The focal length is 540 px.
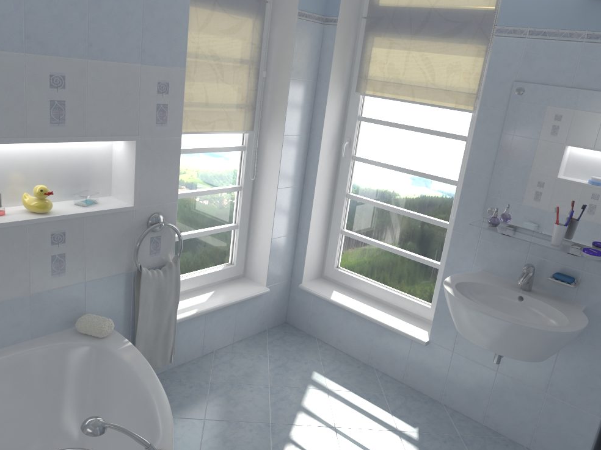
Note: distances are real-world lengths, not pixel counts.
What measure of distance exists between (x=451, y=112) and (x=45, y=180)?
214 centimetres

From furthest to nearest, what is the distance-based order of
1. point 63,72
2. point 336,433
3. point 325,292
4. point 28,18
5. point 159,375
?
point 325,292 → point 159,375 → point 336,433 → point 63,72 → point 28,18

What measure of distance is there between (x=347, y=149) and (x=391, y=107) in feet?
1.33

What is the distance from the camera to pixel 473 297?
2675 millimetres

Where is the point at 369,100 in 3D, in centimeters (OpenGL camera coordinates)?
(43, 78, -339)

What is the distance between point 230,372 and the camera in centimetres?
314

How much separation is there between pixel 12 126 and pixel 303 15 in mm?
1745

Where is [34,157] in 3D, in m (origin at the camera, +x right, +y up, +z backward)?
(-1.17, 0.30, -2.37)

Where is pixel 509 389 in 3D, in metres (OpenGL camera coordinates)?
(1.09, -0.87, -2.84)

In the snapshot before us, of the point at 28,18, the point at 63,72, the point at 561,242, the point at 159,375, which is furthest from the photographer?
the point at 159,375

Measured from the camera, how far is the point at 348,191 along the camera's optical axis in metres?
3.59

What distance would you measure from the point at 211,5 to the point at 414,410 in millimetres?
2450

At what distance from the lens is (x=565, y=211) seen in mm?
2540

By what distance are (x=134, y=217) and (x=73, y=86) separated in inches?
27.0

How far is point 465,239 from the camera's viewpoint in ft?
9.47

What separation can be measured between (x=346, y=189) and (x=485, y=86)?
1.16 metres

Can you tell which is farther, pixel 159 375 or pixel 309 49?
pixel 309 49

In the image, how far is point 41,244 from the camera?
2.30m

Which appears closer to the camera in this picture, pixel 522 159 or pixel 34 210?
pixel 34 210

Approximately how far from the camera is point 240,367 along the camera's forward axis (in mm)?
3207

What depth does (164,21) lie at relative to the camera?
2456mm

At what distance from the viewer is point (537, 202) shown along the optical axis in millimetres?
2613

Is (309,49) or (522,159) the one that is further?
(309,49)
